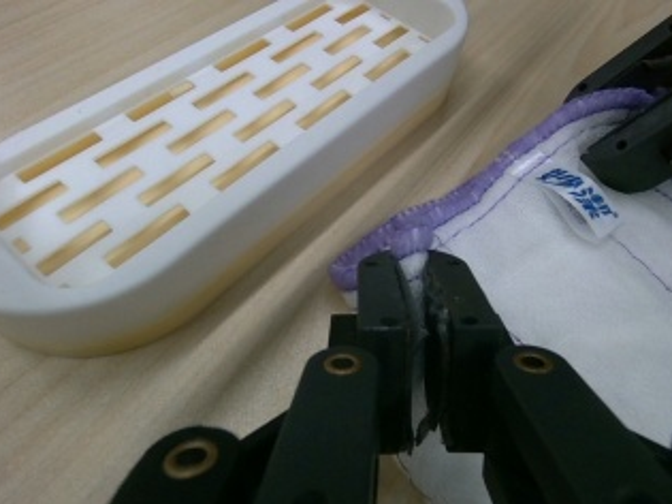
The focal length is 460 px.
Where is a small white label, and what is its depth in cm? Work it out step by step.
Pixel: (577, 197)
Opposite edges: (563, 214), (594, 183)
Span in the image = sqrt((594 - 563)^2 + (214 - 183)^2) = 44 px
True span ≈ 1.1 cm
Distance = focal length * true span / span in the image = 460 * 1.1 / 44 = 11.5 cm
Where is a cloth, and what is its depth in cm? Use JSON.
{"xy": [670, 302], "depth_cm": 10.2}
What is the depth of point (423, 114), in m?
0.154
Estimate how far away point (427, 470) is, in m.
0.081
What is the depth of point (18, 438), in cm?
9.5
